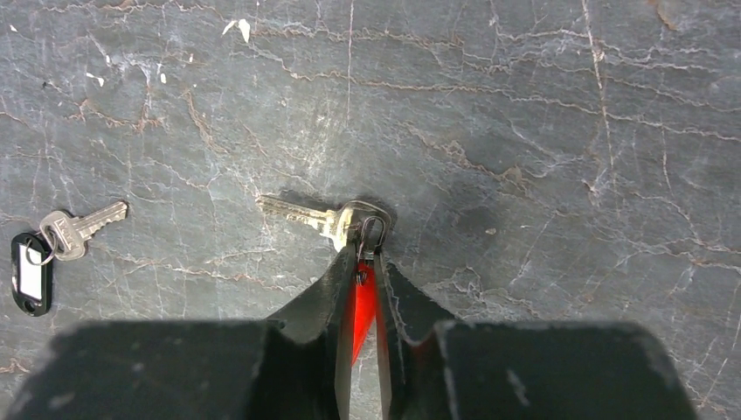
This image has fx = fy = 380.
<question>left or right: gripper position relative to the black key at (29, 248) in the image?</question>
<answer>right</answer>
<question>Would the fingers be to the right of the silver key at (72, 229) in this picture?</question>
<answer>yes</answer>
